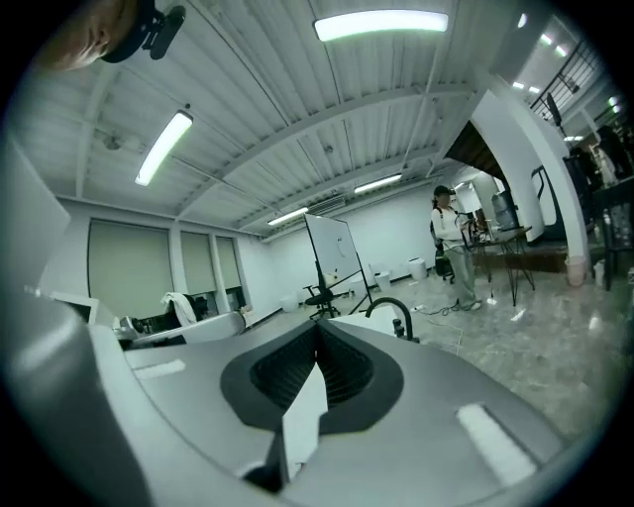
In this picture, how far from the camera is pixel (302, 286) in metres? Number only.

4.87

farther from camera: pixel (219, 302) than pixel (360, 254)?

no

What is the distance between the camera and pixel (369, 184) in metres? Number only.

3.27

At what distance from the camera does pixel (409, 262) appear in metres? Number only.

3.76

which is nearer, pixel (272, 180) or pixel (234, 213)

pixel (272, 180)

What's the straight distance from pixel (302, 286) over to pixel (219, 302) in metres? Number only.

2.55

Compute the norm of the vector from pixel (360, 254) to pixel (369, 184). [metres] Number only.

2.12

